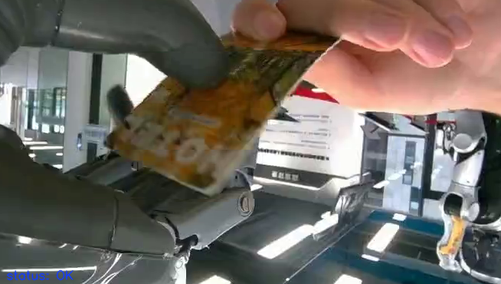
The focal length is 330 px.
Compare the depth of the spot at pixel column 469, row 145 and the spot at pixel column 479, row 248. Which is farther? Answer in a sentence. As for the spot at pixel column 469, row 145 and the spot at pixel column 479, row 248, the farther away is the spot at pixel column 479, row 248.
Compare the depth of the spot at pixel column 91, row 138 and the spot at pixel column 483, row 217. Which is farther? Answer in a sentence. Of the spot at pixel column 91, row 138 and the spot at pixel column 483, row 217, the one farther from the camera is the spot at pixel column 91, row 138.
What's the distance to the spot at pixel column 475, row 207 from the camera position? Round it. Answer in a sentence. From where the picture was taken, the spot at pixel column 475, row 207 is about 1.5 m away.
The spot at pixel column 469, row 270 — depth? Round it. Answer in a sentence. In camera coordinates, the spot at pixel column 469, row 270 has a depth of 1.7 m.
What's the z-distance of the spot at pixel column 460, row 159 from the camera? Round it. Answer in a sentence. From the viewpoint of this photo, the spot at pixel column 460, row 159 is 1.5 m away.
